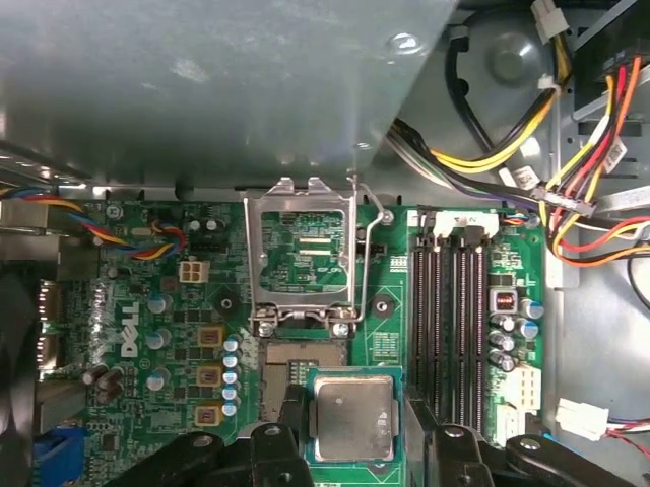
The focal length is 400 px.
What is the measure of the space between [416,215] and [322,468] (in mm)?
129

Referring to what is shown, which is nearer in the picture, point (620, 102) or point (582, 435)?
point (620, 102)

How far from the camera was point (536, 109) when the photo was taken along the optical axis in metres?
0.149

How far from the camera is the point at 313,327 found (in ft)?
0.630

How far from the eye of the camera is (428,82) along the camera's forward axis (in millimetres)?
211

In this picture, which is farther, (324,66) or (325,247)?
(325,247)

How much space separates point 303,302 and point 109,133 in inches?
4.17

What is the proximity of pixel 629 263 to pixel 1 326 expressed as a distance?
27.9 centimetres

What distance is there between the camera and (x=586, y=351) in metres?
0.214

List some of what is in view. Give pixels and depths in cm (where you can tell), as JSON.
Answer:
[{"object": "motherboard", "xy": [164, 336], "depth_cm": 18.9}, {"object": "socket", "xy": [302, 366]}, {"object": "cpu", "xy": [352, 416], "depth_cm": 15.5}]

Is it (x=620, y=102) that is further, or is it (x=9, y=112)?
(x=620, y=102)

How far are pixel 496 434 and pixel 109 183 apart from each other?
0.226 m

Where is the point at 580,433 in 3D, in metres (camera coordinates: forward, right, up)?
(0.195, 0.125, -0.091)

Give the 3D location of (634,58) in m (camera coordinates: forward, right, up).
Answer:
(0.155, 0.121, 0.075)

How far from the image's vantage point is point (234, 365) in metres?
0.185

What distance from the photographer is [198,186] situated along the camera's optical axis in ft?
0.658

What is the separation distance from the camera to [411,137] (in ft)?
0.591

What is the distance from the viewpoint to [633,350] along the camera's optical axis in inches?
8.43
